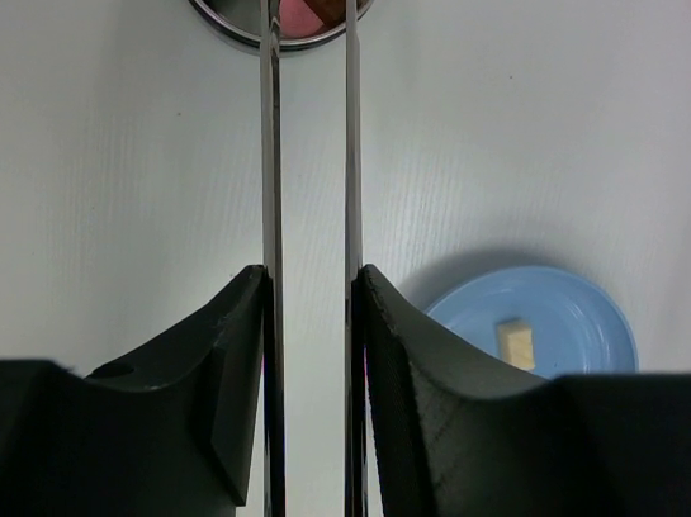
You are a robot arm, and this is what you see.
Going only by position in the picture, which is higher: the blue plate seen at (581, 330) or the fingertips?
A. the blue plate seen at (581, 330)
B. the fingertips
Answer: B
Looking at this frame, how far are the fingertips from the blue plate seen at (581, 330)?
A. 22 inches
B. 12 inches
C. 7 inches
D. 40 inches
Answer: B
